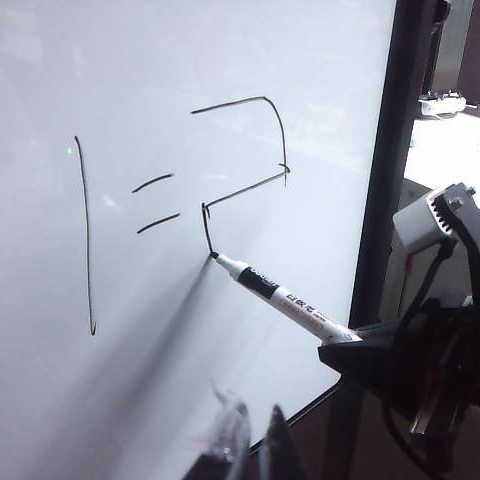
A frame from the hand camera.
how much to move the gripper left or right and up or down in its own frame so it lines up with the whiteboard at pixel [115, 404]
Shift 0.125 m to the left and 0.183 m down.
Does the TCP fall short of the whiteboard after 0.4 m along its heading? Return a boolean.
false
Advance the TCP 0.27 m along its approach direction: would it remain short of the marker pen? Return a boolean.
false
